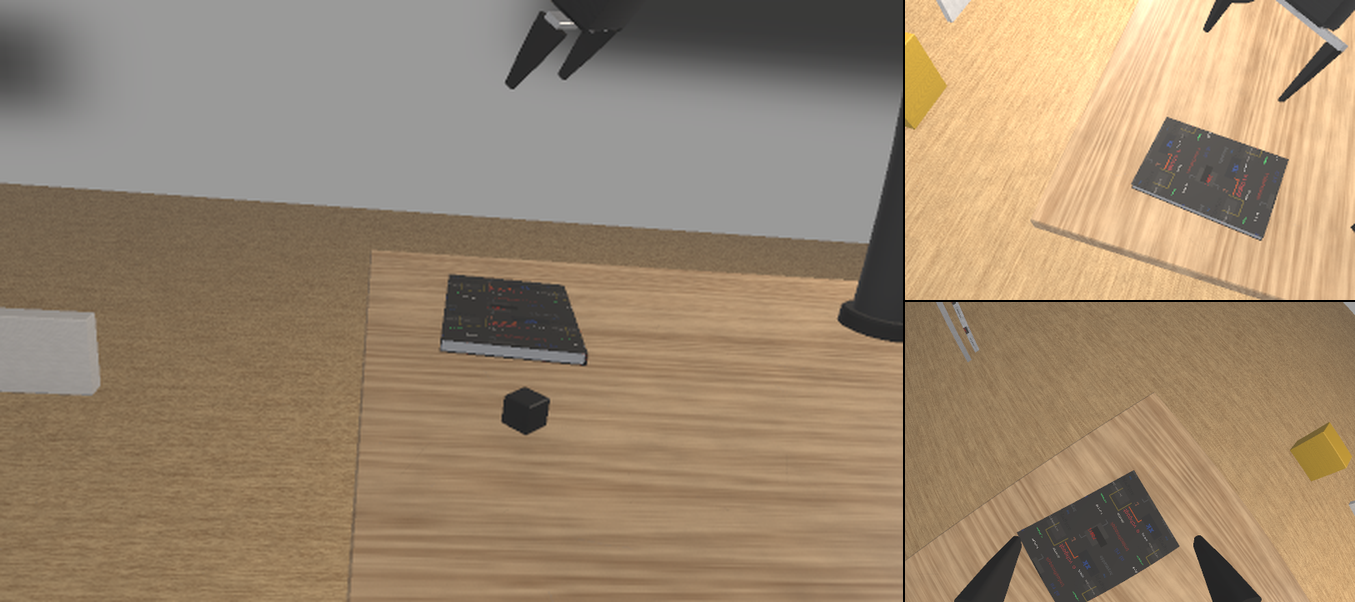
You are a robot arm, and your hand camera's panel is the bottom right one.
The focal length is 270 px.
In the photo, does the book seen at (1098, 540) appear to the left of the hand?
yes
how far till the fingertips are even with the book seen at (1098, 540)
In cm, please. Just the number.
18.9
